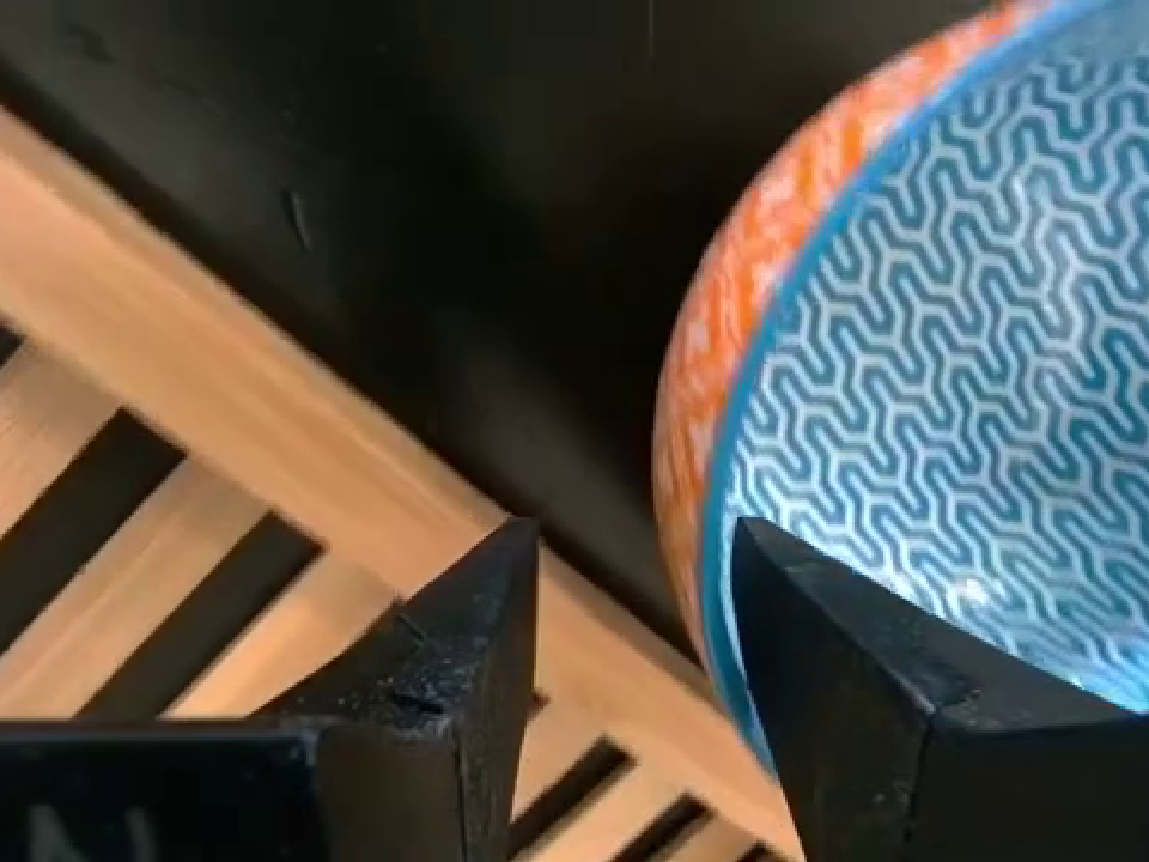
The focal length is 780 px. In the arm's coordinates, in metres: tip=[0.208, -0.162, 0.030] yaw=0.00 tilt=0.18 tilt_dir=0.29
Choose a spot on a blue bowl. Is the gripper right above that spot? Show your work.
Blue bowl: at (1040, 360)
Going straight down, the gripper lands at: (608, 472)
Error right in the image ~ 0.073 m
Error up in the image ~ 0.021 m
Image right, in the arm's axes = (cos(yaw), sin(yaw)) = (cos(0.00), sin(0.00)) = (1.000, 0.000)
Image up, in the arm's axes = (-sin(yaw), cos(yaw)) = (0.000, 1.000)
Move = error right * image right + error up * image up = 0.073 * (1.000, 0.000) + 0.021 * (0.000, 1.000) = (0.073, 0.021) m
Target = tip + move = (0.208, -0.162) + (0.073, 0.021) = (0.281, -0.141) m
Length of the move = sqrt(0.073**2 + 0.021**2) = 0.076 m
Lined up (within 0.02 m)? 0.076 >= 0.02, so no
